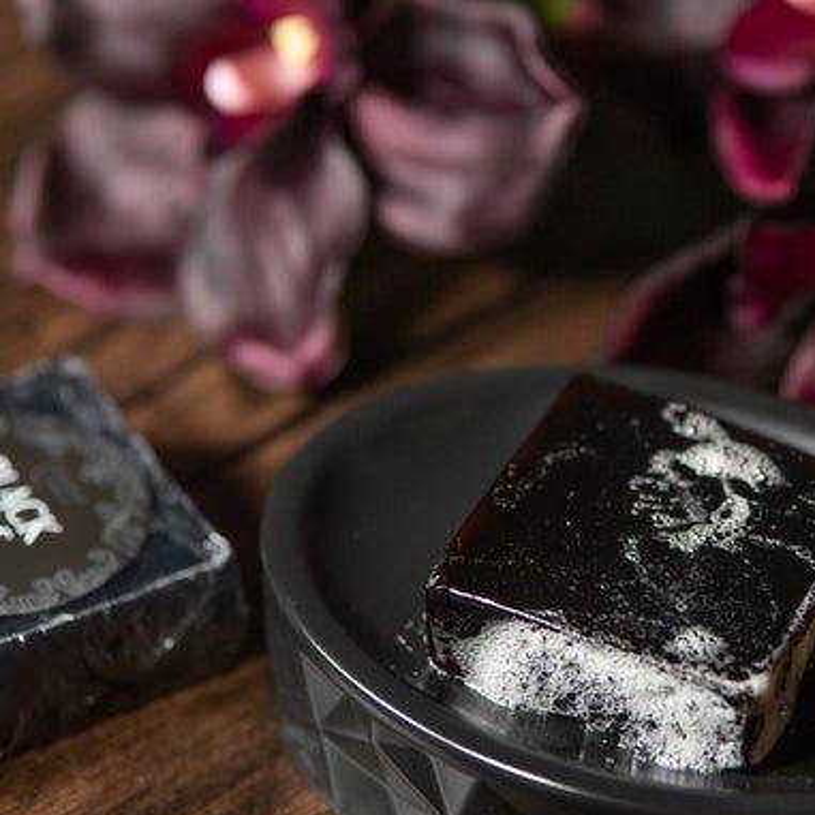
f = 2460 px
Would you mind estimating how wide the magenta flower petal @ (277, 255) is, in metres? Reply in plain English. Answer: Approximately 0.031 m.
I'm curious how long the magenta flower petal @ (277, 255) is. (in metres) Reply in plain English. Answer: 0.052 m or so.
